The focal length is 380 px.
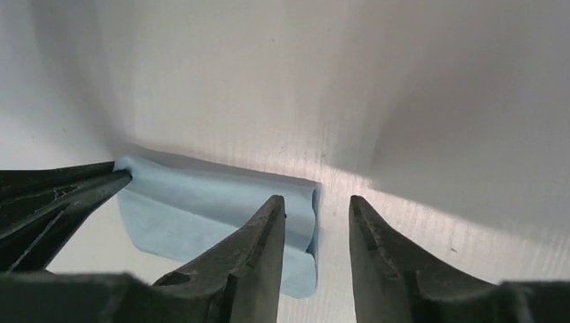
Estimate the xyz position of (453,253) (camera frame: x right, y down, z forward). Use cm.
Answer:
(6.8, 3.7, 14.9)

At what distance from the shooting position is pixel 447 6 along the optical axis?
0.122 m

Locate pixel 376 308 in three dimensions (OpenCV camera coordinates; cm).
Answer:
(2.0, 3.1, 8.0)

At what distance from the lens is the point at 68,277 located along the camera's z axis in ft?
0.120

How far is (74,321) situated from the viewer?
0.111 feet

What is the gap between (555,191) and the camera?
123mm

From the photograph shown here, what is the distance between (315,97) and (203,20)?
6.3 centimetres

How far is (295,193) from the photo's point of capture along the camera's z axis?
7.03 inches

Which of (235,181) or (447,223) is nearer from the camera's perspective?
(447,223)

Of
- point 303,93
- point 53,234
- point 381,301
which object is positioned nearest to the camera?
point 381,301

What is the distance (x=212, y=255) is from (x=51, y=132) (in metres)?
0.221

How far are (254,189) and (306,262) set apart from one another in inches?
1.76

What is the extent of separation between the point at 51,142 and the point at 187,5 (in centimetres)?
15.4

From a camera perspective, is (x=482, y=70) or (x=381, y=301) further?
(x=482, y=70)

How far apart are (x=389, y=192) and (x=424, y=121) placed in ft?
0.110

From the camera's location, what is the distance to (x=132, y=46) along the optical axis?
200 mm

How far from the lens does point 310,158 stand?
0.168m

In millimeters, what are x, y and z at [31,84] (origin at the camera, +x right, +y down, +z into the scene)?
(-159, -48, 255)

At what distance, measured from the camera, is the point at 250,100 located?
0.572 feet

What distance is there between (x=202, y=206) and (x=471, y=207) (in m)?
0.138

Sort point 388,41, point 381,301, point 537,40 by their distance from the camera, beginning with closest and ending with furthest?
point 381,301
point 537,40
point 388,41

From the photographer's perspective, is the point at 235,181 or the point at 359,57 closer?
the point at 359,57

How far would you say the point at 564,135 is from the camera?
0.380 ft
